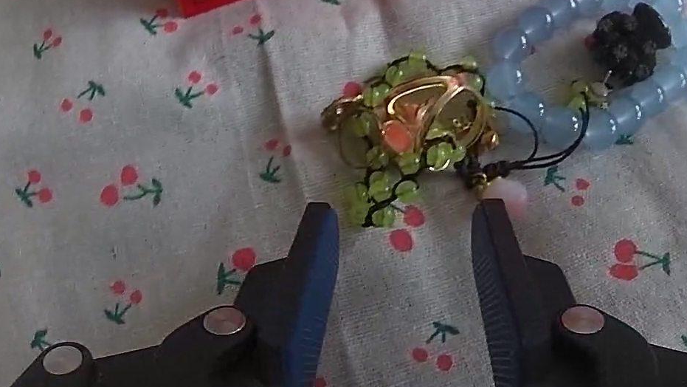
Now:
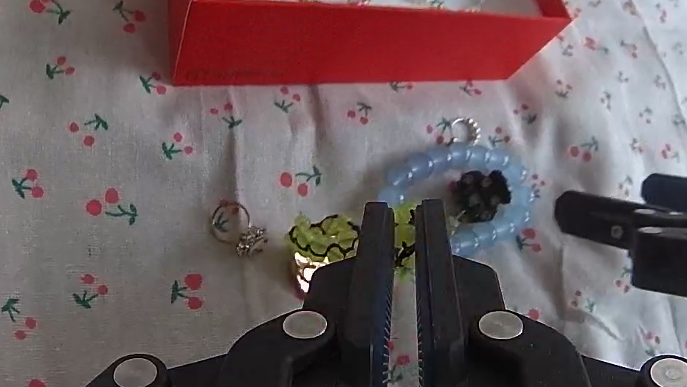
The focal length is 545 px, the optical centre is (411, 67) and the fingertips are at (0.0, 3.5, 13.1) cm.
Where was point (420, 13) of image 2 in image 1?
out of view
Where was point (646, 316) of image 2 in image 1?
out of view
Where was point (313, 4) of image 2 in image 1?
out of view
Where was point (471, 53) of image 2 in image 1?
out of view
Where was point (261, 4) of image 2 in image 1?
out of view
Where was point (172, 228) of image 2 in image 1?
[209, 195]
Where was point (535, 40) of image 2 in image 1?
out of view
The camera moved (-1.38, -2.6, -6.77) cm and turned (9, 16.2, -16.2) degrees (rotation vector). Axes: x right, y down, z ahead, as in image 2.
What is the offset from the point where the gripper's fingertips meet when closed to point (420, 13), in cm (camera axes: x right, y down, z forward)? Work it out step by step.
Match in image 1: out of view, so can't triangulate
Depth by eye ≈ 21.4 cm
Right of the camera = (x - centre x) × depth / focal length = (420 - 411) × 21.4 / 545 = 0.4 cm
Down from the camera = (y - centre y) × depth / focal length = (13 - 67) × 21.4 / 545 = -2.1 cm
Offset = (right, down, depth) - fingertips = (0.4, -2.1, 21.4) - (0.0, 3.5, 13.1) = (0.4, -5.6, 8.3) cm
Between the fingers? no
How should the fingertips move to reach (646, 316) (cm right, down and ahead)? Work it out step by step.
Match in image 1: out of view, so can't triangulate
Depth by eye ≈ 23.8 cm
Right of the camera ≈ 12.0 cm
Down from the camera ≈ 12.7 cm
Offset = (right, down, depth) - fingertips = (12.0, 12.7, 23.8) - (0.0, 3.5, 13.1) = (12.0, 9.2, 10.7) cm
Between the fingers? no
